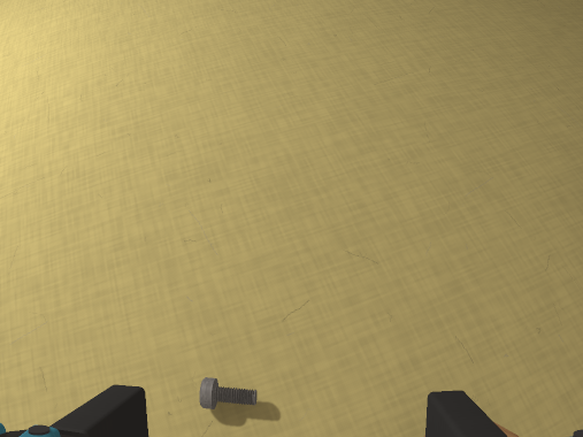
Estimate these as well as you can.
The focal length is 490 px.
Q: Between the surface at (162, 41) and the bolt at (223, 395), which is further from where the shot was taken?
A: surface at (162, 41)
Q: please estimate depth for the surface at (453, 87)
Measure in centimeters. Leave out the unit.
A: 35.9
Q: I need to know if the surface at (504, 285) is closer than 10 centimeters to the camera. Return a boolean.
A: false
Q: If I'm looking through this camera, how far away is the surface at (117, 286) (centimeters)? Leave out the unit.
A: 26.8
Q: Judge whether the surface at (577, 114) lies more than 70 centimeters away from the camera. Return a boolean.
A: false
